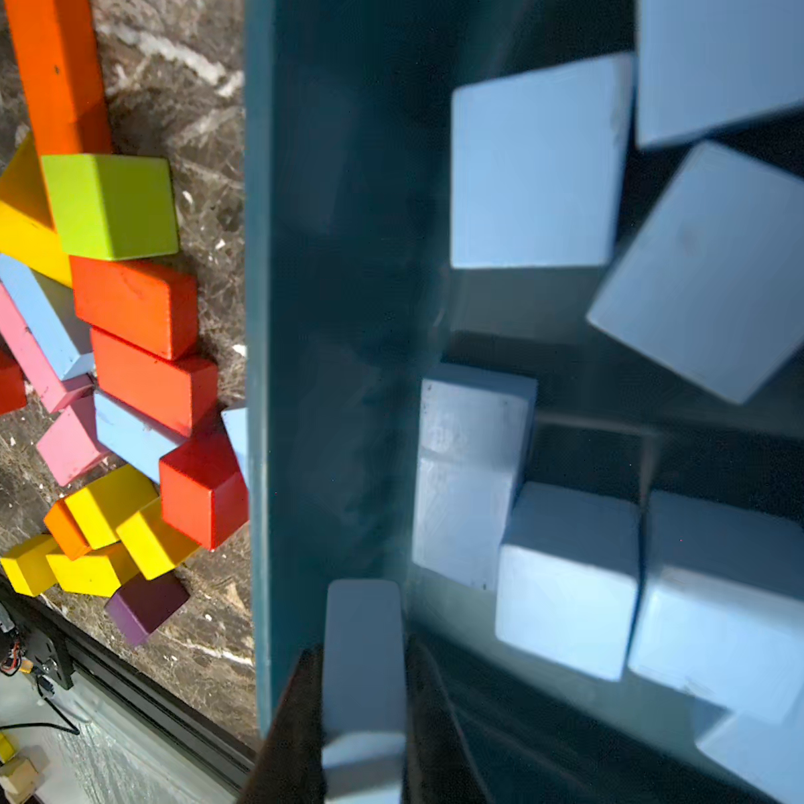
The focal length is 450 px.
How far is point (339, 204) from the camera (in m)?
0.085
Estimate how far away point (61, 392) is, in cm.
23.0
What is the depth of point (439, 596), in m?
0.167
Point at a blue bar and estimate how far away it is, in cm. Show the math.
Position in the image: (364, 668)
Edges: (321, 691), (406, 691)
Size in the image = 406 - 321 = 85 px
Actual size ≈ 1.3 cm
Distance from the camera = focal length × actual size / size in the image = 450 × 1.3 / 85 = 6.9 cm
